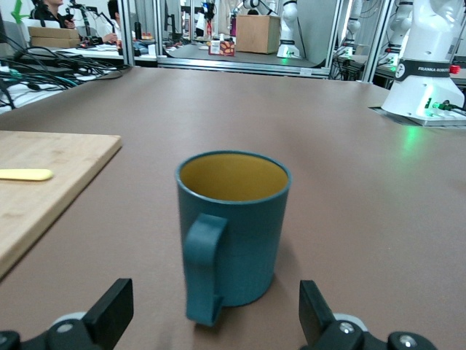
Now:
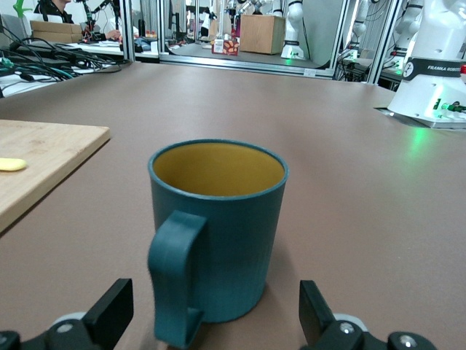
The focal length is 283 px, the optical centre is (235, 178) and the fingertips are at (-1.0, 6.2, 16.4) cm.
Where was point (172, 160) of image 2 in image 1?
[193, 170]
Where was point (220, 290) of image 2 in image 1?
[237, 279]
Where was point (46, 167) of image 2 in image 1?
[70, 175]
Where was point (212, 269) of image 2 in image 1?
[231, 261]
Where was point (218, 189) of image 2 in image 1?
[231, 193]
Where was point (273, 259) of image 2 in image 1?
[279, 253]
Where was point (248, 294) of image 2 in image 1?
[260, 283]
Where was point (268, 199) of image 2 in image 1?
[275, 202]
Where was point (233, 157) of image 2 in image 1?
[243, 166]
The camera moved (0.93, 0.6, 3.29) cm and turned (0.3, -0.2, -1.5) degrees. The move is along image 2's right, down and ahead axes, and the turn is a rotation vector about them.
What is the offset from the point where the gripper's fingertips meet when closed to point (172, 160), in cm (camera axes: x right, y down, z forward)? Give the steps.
Same point in image 1: (193, 170)
Lens distortion: small
With the camera's turn undone = (193, 170) rotated by (-0.3, 0.2, 1.5) degrees = (194, 170)
Shift in x = 194 − 172 = 22 px
Pixels from centre = 194 − 235 = -41 px
Depth = (focal length × move right − pixels from centre × move ahead) ÷ shift = (283 × 0.93 − (-41) × 3.29) ÷ 22 = (263.19 − (-134.89)) ÷ 22 = 398.08 ÷ 22 = 18.1 cm
Right of the camera = (x − centre x) × depth ÷ focal length = (172 − 235) × 18.1 ÷ 283 = -4.0 cm
Down from the camera = (y − centre y) × depth ÷ focal length = (160 − 178) × 18.1 ÷ 283 = -1.2 cm
From the fingertips = (right, down, depth) − fingertips = (-4.0, -1.2, 18.1) − (-1.0, 6.2, 16.4) = (-3.0, -7.4, 1.7) cm
If I closed now, would that point be between the fingertips? no
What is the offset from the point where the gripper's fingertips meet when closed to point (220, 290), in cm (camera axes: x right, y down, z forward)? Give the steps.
Same point in image 1: (237, 279)
Lens distortion: small, but the parallax is too slight for a reliable depth
Estimated depth ≈ 16.0 cm
Right of the camera = (x − centre x) × depth ÷ focal length = (220 − 235) × 16.0 ÷ 283 = -0.8 cm
Down from the camera = (y − centre y) × depth ÷ focal length = (290 − 178) × 16.0 ÷ 283 = 6.3 cm
From the fingertips = (right, down, depth) − fingertips = (-0.8, 6.3, 16.0) − (-1.0, 6.2, 16.4) = (0.2, 0.1, -0.4) cm
If I closed now, would that point be between the fingertips? yes
